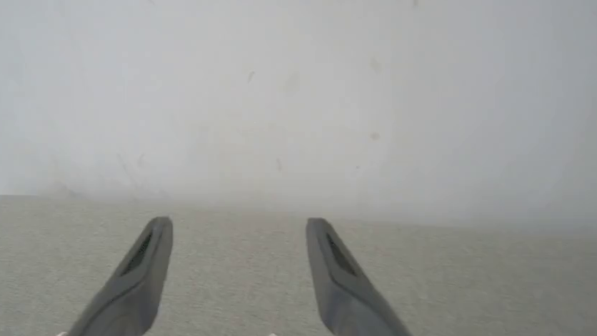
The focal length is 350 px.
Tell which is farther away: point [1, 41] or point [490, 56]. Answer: point [1, 41]
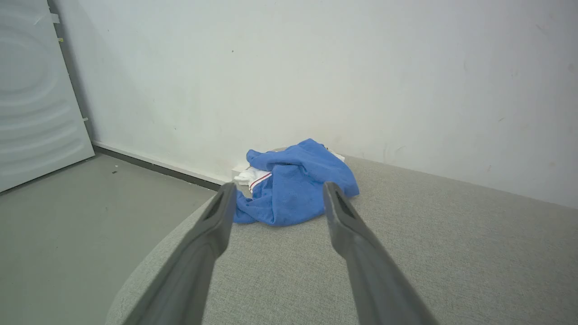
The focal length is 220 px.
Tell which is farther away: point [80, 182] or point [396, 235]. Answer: point [80, 182]
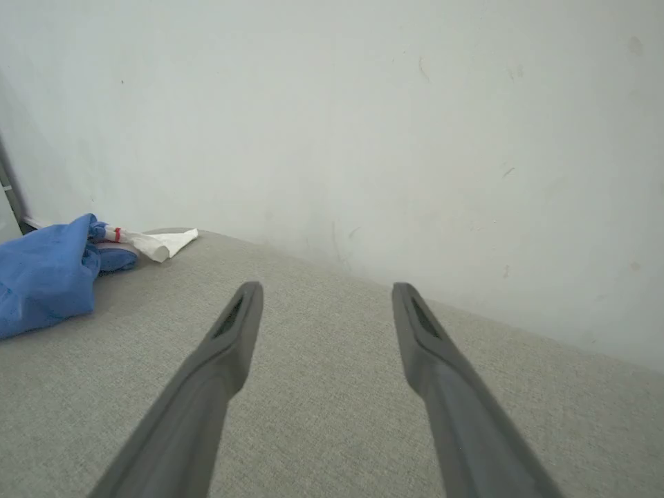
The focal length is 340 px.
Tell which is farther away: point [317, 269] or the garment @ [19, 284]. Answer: point [317, 269]
